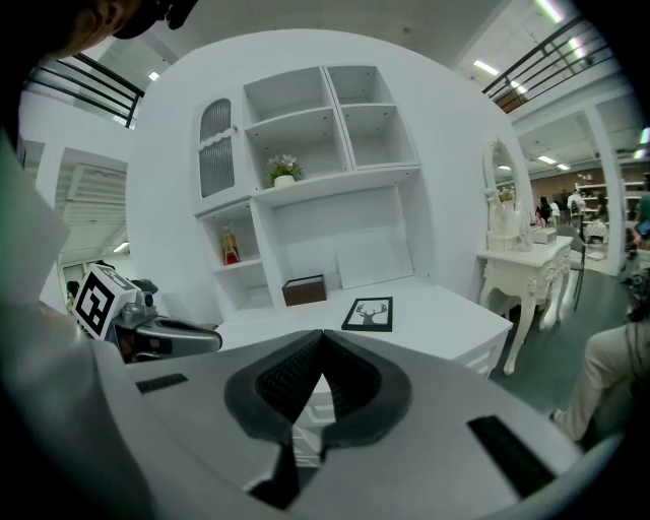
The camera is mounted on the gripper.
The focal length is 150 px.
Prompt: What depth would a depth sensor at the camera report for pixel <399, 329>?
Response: 398 mm

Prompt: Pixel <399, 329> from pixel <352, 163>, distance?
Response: 595 mm

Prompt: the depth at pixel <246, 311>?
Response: 708 mm

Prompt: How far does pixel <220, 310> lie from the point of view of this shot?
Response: 620 mm

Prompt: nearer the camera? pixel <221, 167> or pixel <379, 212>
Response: Pixel <221, 167>

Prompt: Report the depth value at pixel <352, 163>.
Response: 528 mm

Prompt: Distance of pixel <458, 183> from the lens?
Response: 701 mm

